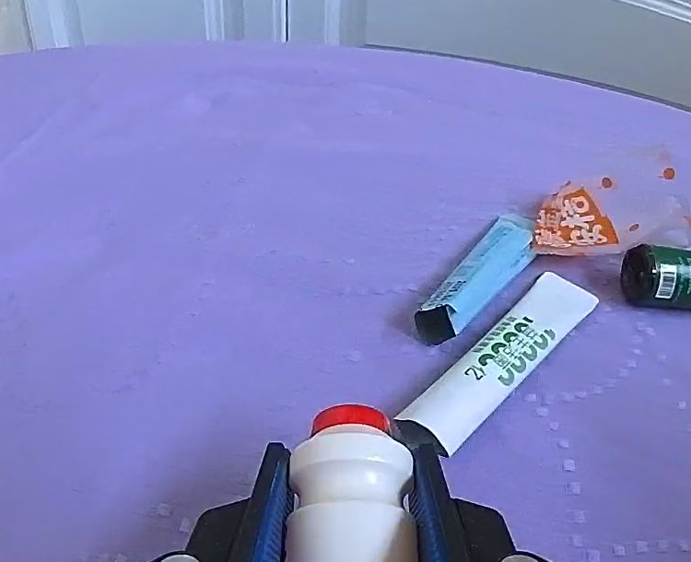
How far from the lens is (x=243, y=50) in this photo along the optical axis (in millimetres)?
362

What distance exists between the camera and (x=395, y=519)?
94 millimetres

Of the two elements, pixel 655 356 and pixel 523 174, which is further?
pixel 523 174

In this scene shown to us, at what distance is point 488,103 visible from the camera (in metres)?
0.313

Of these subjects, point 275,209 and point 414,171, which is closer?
point 275,209

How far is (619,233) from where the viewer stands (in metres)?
0.198

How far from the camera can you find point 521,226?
0.224 m

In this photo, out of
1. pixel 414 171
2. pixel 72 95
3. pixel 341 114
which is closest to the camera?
pixel 414 171

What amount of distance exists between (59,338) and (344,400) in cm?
10.0

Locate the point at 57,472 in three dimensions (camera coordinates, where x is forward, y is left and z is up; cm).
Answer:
(14.1, 8.3, -5.3)

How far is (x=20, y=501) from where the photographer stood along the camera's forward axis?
5.23 inches

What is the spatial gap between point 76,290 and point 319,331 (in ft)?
0.302

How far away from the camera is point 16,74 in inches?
14.02

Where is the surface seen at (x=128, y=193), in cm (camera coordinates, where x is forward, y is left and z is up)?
(23.8, 9.6, 4.0)

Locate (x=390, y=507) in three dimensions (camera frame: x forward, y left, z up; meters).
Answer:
(0.095, -0.008, -0.040)

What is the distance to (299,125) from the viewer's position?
284 mm

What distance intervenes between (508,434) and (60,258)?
0.177 meters

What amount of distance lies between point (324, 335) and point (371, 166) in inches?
4.08

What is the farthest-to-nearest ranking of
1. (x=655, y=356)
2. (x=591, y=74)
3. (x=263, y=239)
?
(x=591, y=74)
(x=263, y=239)
(x=655, y=356)

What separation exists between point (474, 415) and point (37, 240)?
18.7 cm

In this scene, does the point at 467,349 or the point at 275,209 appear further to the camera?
the point at 275,209

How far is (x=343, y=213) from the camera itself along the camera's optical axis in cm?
23.1

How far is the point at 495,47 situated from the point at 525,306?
0.540 metres
